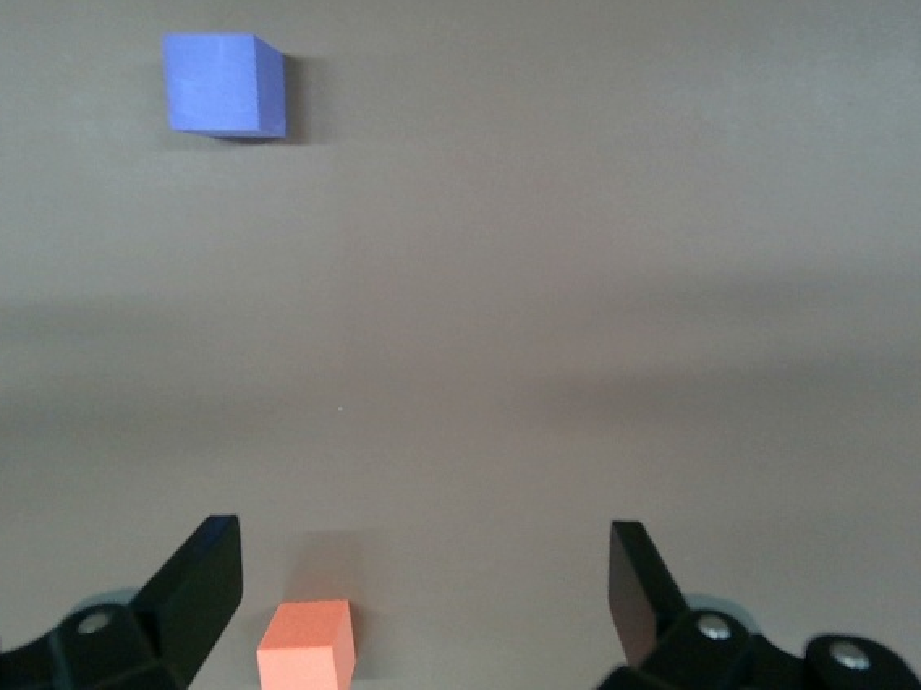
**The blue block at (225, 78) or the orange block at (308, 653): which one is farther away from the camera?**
the orange block

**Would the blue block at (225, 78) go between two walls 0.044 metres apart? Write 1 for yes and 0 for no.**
0

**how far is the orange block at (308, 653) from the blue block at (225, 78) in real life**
around 42.9 centimetres

